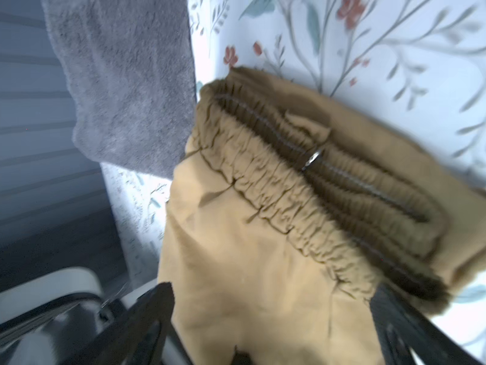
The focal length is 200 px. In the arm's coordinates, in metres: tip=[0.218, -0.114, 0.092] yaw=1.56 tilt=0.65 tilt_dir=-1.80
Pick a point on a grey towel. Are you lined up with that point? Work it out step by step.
Grey towel: pixel (120, 42)
Spot straight below the gripper: (313, 243)
Error right in the image: about -0.223 m
Error up in the image: about 0.133 m
Image right, in the arm's axes = (cos(yaw), sin(yaw)) = (cos(1.56), sin(1.56)) = (0.011, 1.000)
Image up, in the arm's axes = (-sin(yaw), cos(yaw)) = (-1.000, 0.011)
Move = error right * image right + error up * image up = -0.223 * (0.011, 1.000) + 0.133 * (-1.000, 0.011) = (-0.135, -0.222) m
Goal = tip + move = (0.218, -0.114) + (-0.135, -0.222) = (0.083, -0.336) m
Distance to move = sqrt((-0.135)^2 + (-0.222)^2) = 0.260 m
Lined up (within 0.02 m)? 0.260 >= 0.02, so no
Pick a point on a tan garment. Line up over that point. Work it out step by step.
Tan garment: pixel (268, 265)
Spot straight below the gripper: (313, 243)
Error right in the image: about -0.037 m
Error up in the image: about -0.034 m
Image right, in the arm's axes = (cos(yaw), sin(yaw)) = (cos(1.56), sin(1.56)) = (0.011, 1.000)
Image up, in the arm's axes = (-sin(yaw), cos(yaw)) = (-1.000, 0.011)
Move = error right * image right + error up * image up = -0.037 * (0.011, 1.000) + (-0.034) * (-1.000, 0.011) = (0.034, -0.037) m
Goal = tip + move = (0.218, -0.114) + (0.034, -0.037) = (0.252, -0.151) m
Distance to move = sqrt(0.034^2 + (-0.037)^2) = 0.050 m
Lined up to begin with (within 0.02 m)? 0.050 >= 0.02, so no
